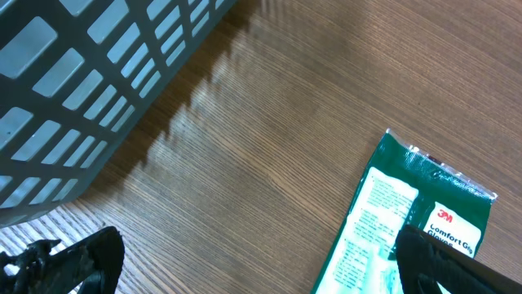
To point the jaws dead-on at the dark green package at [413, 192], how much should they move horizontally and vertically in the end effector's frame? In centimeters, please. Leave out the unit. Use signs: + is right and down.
(+15.4, +8.6)

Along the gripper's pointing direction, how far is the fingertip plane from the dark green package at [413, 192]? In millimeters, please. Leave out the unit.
149

